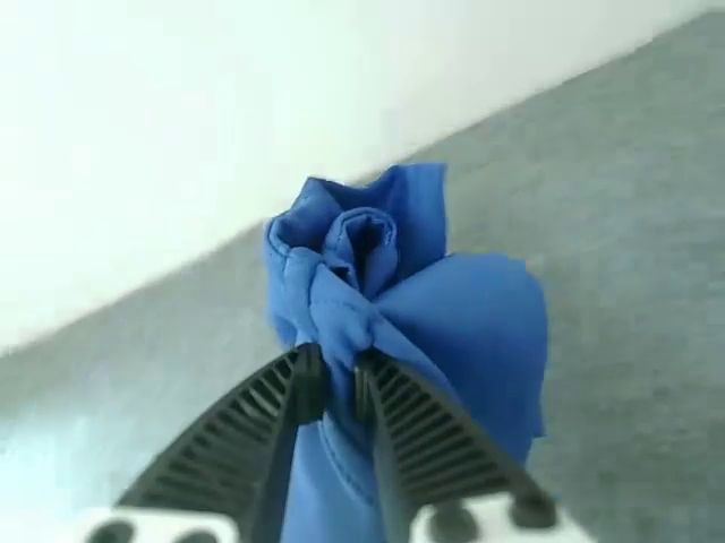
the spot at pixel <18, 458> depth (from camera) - 0.45 m.
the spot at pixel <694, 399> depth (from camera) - 0.29 m.
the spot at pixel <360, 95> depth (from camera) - 0.42 m.
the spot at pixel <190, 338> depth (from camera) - 0.45 m.
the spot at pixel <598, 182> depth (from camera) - 0.39 m.
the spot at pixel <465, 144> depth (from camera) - 0.46 m.
